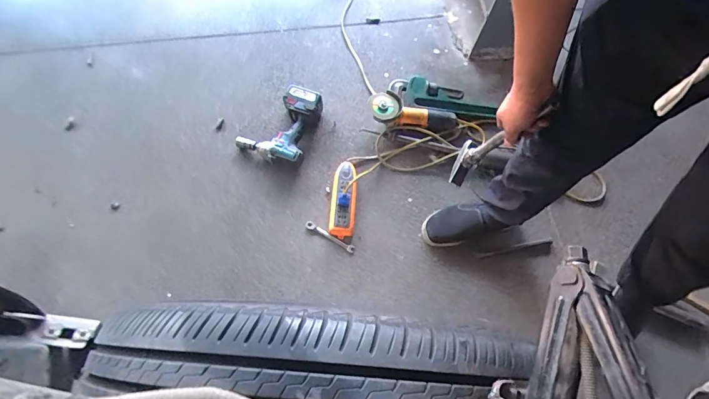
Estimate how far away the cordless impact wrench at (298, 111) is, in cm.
116.6
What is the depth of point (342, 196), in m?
1.077
